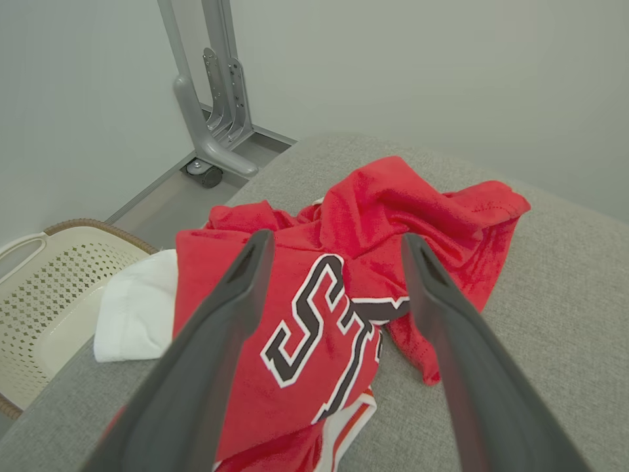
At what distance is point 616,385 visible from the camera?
0.159 metres

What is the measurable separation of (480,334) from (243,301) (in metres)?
0.058

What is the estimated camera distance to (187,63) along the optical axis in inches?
19.60

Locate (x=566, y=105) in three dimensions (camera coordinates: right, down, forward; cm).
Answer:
(31.9, -16.5, 37.7)

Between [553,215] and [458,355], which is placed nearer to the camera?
[458,355]

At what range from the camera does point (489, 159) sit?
1.561 feet

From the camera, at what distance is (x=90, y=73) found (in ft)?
1.307

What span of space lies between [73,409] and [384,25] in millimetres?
460

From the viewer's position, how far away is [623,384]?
6.28 inches

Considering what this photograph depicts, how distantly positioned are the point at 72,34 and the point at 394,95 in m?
0.412

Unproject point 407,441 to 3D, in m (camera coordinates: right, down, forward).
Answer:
(0.043, 0.096, 0.148)

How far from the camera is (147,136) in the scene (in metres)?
0.512

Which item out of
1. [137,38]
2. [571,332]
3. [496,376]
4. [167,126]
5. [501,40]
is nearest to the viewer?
[496,376]

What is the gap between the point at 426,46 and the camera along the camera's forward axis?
380 millimetres

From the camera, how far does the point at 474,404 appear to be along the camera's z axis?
0.062m

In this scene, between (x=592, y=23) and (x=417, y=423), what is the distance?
0.426 m

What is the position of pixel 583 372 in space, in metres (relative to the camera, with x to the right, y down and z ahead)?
(0.146, 0.075, 0.164)

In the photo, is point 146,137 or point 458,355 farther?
point 146,137

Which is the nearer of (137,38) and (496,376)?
(496,376)

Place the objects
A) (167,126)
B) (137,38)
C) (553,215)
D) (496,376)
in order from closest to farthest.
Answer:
(496,376) → (553,215) → (137,38) → (167,126)

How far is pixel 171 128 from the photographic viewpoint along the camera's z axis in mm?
543

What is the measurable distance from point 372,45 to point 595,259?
13.96 inches

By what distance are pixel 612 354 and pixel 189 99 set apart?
23.55 inches
